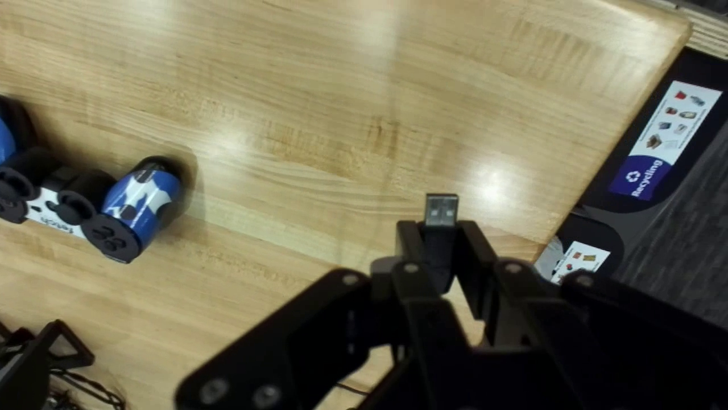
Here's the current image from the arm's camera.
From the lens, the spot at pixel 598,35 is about 23 centimetres away.
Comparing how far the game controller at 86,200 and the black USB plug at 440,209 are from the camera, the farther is the game controller.
